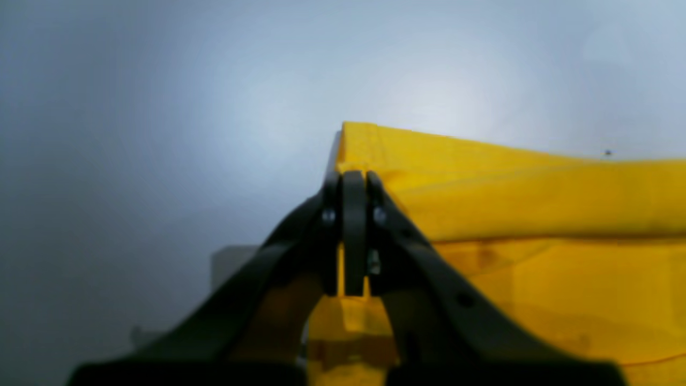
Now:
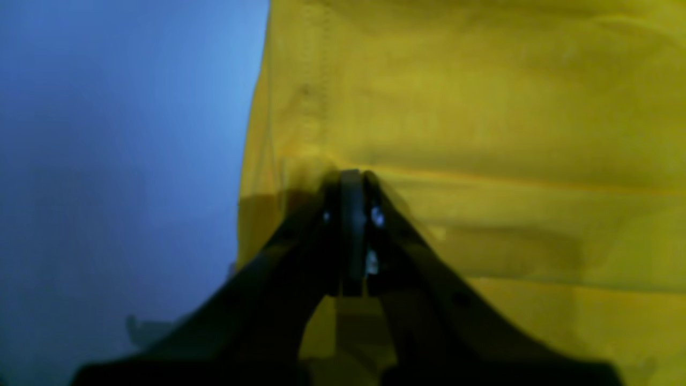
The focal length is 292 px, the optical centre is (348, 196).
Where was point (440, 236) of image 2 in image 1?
hidden
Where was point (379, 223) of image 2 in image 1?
on the gripper
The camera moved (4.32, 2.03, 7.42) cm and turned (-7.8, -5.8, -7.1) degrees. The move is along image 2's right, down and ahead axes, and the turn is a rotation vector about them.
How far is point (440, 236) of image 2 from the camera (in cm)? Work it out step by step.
Same point in image 1: hidden, so can't triangulate
Depth by eye ≈ 13.2 cm
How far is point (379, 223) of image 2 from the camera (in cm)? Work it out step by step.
Same point in image 1: it moves with the camera, so can't triangulate
Depth by eye ≈ 9.1 cm
